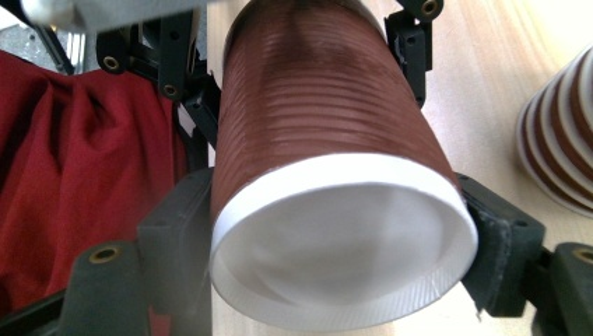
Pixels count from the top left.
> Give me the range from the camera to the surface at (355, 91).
about 2.7 inches
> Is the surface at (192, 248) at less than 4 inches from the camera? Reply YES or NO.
YES
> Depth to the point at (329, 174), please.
about 2.1 inches
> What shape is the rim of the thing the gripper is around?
The rim is round, looking like an oval from this angle.
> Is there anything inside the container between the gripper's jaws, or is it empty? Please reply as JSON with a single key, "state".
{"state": "empty"}
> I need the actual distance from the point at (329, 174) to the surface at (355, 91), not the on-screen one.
about 1.0 inches
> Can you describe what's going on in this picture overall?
A black robotic gripper is positioned around a brown cup with a white rim, above a pale wood-look surface. Red fabric hangs down on the left, and part of a brown and white striped object shows at the right edge.
